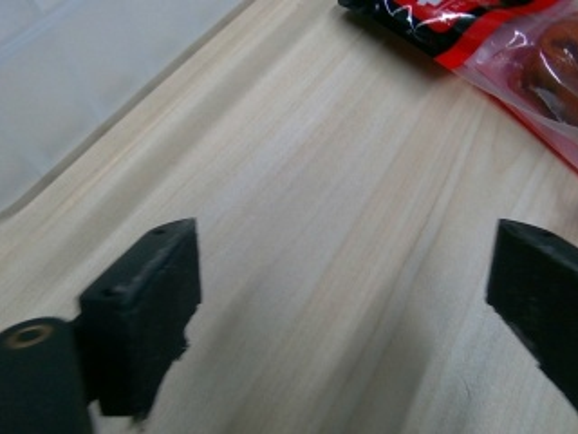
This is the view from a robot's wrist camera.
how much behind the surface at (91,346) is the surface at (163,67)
Seen from the camera, the surface at (163,67) lies further off than the surface at (91,346) by about 0.093 m.
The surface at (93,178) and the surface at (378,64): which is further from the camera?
Of the surface at (93,178) and the surface at (378,64), the one with the larger depth is the surface at (378,64).
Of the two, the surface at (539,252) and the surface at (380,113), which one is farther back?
Checking the surface at (539,252) against the surface at (380,113), the farther from the camera turns out to be the surface at (380,113).
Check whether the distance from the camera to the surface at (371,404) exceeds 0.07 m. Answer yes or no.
Yes
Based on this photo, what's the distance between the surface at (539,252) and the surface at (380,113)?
The segment joining the surface at (539,252) and the surface at (380,113) has a length of 0.099 m.
